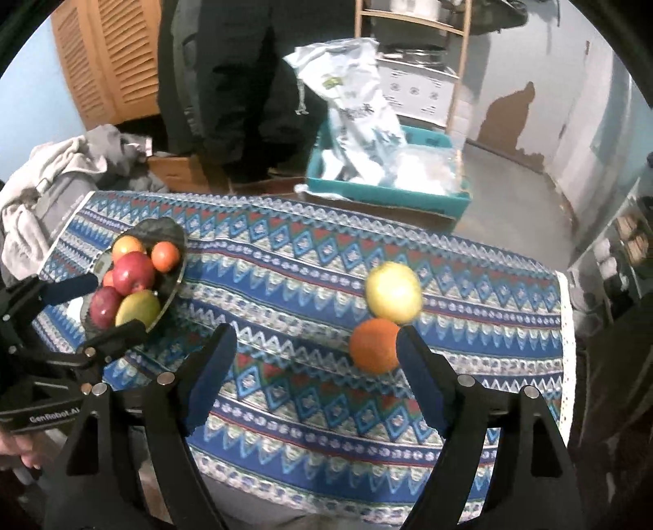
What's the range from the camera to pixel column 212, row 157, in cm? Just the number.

57.8

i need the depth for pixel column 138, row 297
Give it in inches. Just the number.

10.9

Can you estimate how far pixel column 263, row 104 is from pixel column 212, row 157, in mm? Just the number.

192

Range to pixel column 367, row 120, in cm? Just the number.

49.1

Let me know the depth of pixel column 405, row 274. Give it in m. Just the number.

0.281

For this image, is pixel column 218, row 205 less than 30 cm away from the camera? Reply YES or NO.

NO.

